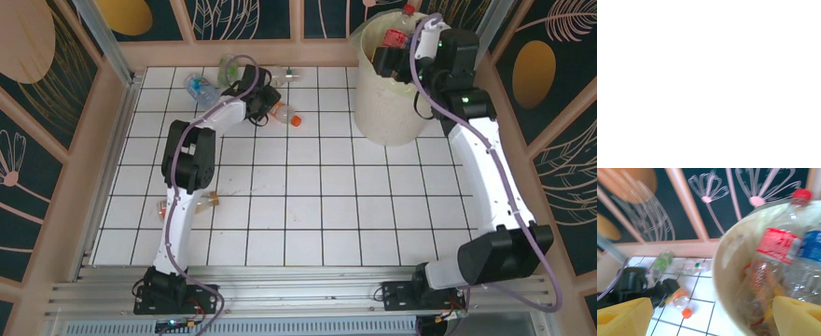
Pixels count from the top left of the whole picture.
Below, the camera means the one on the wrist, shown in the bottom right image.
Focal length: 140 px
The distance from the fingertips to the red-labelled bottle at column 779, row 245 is 173mm.
